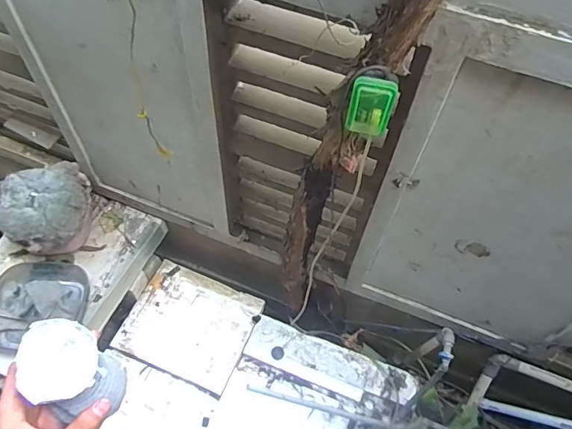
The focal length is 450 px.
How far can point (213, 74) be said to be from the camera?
2.780 feet

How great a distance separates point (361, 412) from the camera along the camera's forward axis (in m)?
1.28

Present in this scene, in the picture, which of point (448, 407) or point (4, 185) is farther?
point (448, 407)

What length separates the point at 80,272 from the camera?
1.27 metres

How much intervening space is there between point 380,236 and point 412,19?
0.59 m

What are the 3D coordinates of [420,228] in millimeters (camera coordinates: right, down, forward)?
(297, 31, 984)

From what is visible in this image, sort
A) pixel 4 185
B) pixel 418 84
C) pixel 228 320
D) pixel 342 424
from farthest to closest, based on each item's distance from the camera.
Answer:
pixel 228 320, pixel 342 424, pixel 4 185, pixel 418 84

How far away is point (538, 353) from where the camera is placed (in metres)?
1.18

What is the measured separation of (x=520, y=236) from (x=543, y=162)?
21.7cm

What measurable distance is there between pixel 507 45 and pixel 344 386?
1.04 meters

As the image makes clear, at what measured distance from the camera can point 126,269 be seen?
51.97 inches

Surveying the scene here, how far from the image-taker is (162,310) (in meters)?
1.40

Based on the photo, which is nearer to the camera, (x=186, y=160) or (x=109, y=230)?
(x=186, y=160)

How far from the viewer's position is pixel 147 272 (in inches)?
56.27

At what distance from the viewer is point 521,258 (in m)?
0.94

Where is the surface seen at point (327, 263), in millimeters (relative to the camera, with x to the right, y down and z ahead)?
(122, 145, 1308)

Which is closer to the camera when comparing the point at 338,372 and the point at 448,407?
the point at 338,372

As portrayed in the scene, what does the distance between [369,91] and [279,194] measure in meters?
0.57

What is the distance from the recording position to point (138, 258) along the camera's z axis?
4.484ft

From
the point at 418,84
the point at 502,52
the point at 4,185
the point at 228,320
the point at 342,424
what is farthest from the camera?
the point at 228,320

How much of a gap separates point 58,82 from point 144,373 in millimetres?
807

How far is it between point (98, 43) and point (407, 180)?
2.189 ft

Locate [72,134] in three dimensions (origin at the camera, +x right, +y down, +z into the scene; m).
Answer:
(-0.572, -0.215, 1.210)
